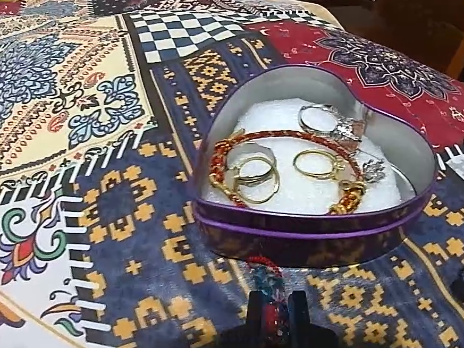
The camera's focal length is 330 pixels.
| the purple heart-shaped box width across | 9.3 cm. |
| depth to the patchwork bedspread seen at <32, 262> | 12.1 cm. |
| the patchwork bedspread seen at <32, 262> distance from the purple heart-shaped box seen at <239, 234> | 10.4 cm. |
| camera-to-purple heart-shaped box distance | 11.6 cm. |
